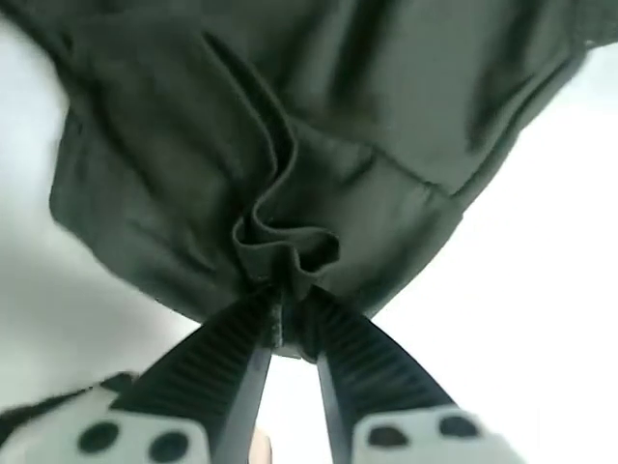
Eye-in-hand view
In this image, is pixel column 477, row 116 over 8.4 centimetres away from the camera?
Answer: Yes
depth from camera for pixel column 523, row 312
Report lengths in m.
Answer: I'd say 0.175 metres.
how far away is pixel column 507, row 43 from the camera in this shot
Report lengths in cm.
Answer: The depth is 13.9 centimetres.
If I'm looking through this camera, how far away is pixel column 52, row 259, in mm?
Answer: Pixel column 52, row 259 sits about 162 millimetres away.
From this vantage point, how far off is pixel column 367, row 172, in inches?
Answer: About 5.7 inches from the camera.
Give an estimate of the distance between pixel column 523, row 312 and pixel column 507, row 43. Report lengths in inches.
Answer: I get 4.0 inches.
